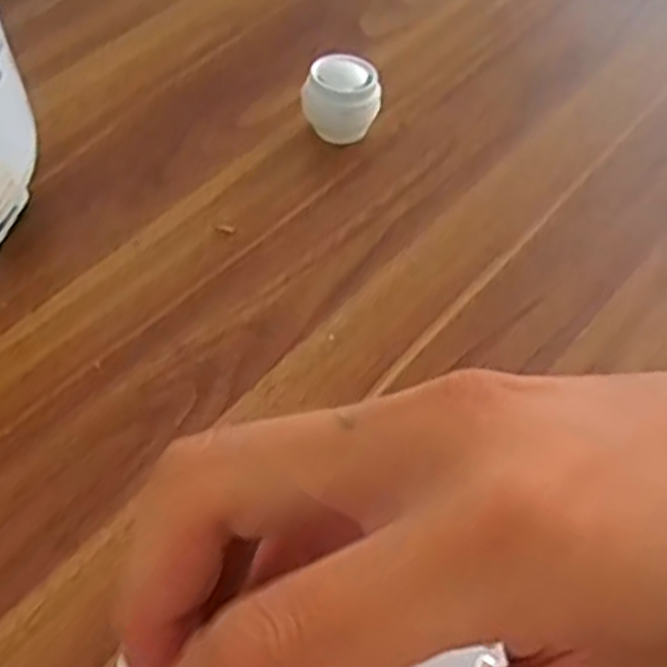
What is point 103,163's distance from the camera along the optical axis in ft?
1.774

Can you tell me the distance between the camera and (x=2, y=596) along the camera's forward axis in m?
0.375

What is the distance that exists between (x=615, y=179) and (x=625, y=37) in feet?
0.518

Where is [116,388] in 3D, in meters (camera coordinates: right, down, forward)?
(-0.103, 0.026, 0.430)

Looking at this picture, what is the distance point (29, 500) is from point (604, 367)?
0.891ft

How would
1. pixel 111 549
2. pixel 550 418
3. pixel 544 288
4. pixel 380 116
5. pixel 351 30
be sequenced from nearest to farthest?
pixel 550 418
pixel 111 549
pixel 544 288
pixel 380 116
pixel 351 30

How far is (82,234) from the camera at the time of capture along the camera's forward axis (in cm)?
50.1

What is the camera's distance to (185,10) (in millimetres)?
645

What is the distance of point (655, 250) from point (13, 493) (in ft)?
1.121

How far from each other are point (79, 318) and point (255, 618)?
1.157 ft

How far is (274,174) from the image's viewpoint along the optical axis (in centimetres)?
51.9

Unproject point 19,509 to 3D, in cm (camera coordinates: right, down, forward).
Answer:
(-13.6, 7.7, 39.5)

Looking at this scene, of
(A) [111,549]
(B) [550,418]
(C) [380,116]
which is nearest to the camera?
(B) [550,418]

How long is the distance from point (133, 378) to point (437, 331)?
0.150 meters

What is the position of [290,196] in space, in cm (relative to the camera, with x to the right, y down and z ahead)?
(-2.5, -7.8, 50.8)

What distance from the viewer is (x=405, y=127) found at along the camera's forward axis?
0.550 m

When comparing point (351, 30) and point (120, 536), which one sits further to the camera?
point (351, 30)

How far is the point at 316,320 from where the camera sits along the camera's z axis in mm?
452

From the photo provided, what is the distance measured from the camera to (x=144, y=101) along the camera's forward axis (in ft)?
1.884

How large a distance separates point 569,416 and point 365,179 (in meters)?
0.376

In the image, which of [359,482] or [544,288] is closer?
[359,482]

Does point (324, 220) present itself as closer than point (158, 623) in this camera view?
No

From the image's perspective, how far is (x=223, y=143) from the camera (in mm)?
543
